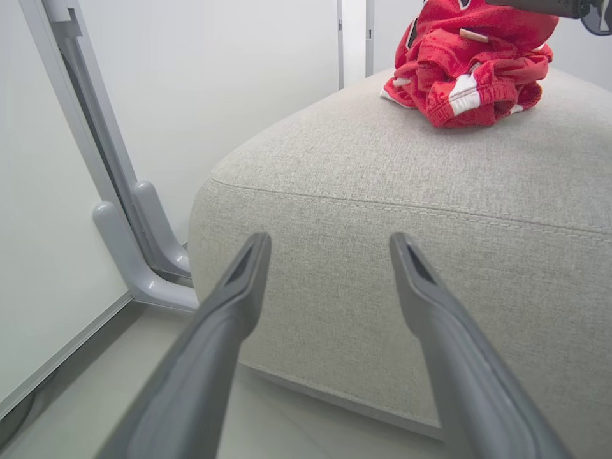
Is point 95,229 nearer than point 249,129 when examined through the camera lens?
Yes

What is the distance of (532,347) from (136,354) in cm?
58.0

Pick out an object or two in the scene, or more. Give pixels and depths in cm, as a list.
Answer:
- large grey upholstered seat (505, 267): 19.6 cm

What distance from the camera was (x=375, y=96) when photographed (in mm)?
414

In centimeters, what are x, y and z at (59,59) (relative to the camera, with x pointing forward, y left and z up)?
(41.9, 32.3, 22.3)

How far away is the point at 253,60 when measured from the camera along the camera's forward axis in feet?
2.59

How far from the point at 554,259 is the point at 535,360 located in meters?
0.08

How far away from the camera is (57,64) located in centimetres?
41.8

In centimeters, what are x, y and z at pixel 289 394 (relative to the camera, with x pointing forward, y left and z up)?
(46.4, 2.3, -24.2)

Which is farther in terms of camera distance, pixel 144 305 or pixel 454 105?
pixel 144 305

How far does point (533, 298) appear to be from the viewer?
19.0cm

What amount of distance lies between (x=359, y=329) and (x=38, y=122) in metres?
0.47

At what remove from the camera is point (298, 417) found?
1.421ft

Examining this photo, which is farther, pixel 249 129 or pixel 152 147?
pixel 249 129

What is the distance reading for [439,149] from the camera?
0.830 feet

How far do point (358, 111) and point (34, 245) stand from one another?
1.495ft

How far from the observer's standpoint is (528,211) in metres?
0.20

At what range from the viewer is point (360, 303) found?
252mm
